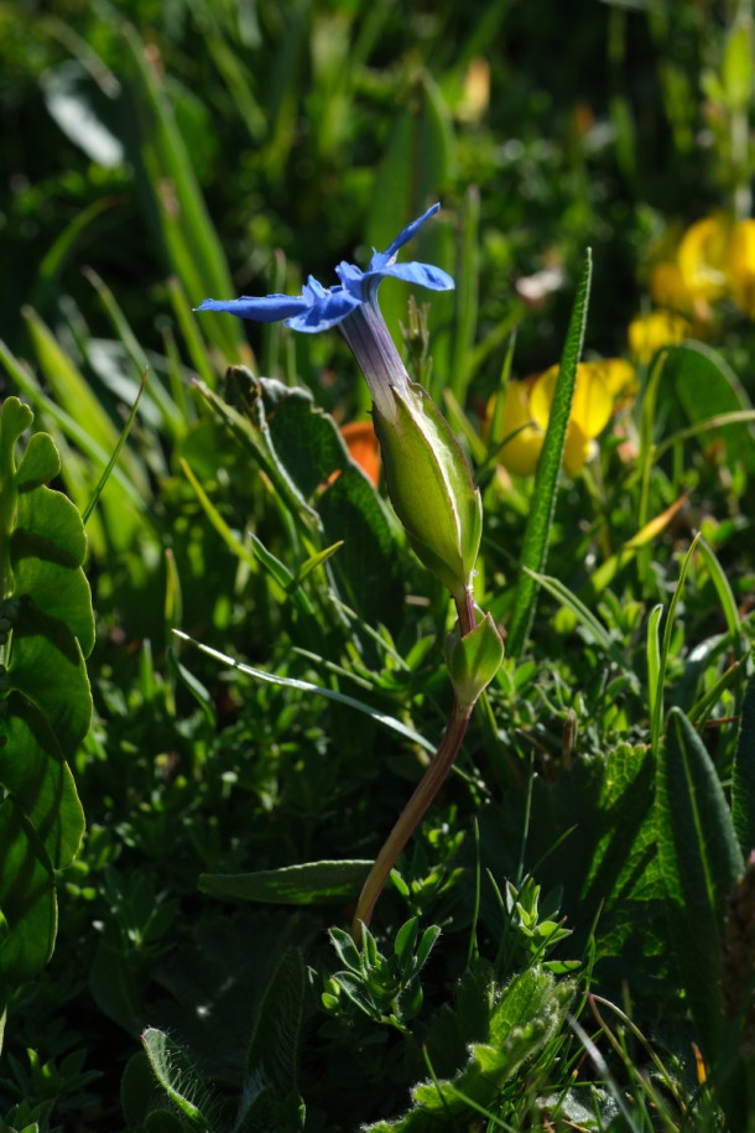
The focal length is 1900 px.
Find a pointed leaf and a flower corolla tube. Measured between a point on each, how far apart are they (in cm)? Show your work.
Pointed leaf: at (547, 472), depth ≈ 15.7 cm
Flower corolla tube: at (394, 405), depth ≈ 13.4 cm
Offset in the image plane ≈ 1.3 cm
Depth offset = 15.7 - 13.4 = 2.3 cm
Distance = √(offset in the image plane² + depth offset²) = √(1.3² + 2.3²) = 2.6 cm
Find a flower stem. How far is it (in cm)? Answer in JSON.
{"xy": [418, 796], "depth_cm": 13.7}
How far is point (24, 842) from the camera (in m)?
0.141
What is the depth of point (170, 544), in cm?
18.7
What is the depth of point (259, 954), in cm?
15.6
